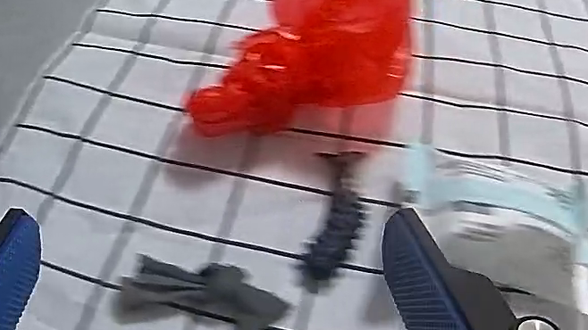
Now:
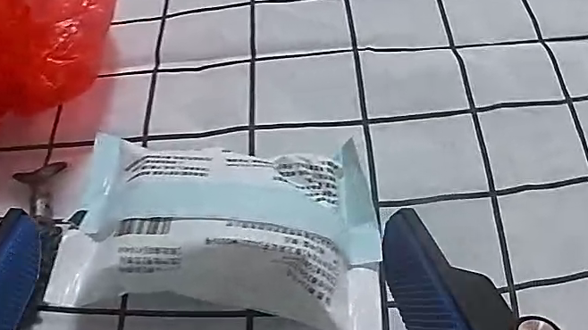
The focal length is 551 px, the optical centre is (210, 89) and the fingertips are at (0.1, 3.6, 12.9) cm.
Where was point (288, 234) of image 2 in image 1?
[561, 229]
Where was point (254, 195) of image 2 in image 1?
[537, 201]
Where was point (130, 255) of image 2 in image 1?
[469, 226]
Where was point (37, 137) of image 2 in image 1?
[329, 127]
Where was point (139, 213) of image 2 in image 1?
[469, 199]
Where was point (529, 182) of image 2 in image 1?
out of view
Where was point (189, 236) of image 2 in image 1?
[506, 220]
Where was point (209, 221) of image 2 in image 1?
[517, 212]
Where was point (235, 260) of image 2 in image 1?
[529, 242]
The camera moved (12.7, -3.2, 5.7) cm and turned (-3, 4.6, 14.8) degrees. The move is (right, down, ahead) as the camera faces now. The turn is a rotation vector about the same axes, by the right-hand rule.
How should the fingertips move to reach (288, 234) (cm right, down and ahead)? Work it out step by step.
Match in image 1: (561, 229)
Lens distortion: too large to triangulate
Depth by eye ≈ 16.2 cm
Right of the camera = (x - centre x) × depth / focal length = (288 - 210) × 16.2 / 551 = 2.3 cm
Down from the camera = (y - centre y) × depth / focal length = (234 - 89) × 16.2 / 551 = 4.3 cm
Offset = (right, down, depth) - fingertips = (2.3, 4.3, 16.2) - (0.1, 3.6, 12.9) = (2.2, 0.7, 3.3) cm
Between the fingers? no
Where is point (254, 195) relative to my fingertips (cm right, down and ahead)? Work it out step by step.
Match in image 1: (537, 201)
Lens distortion: too large to triangulate
Depth by eye ≈ 17.3 cm
Right of the camera = (x - centre x) × depth / focal length = (254 - 210) × 17.3 / 551 = 1.4 cm
Down from the camera = (y - centre y) × depth / focal length = (195 - 89) × 17.3 / 551 = 3.3 cm
Offset = (right, down, depth) - fingertips = (1.4, 3.3, 17.3) - (0.1, 3.6, 12.9) = (1.3, -0.3, 4.4) cm
Between the fingers? no
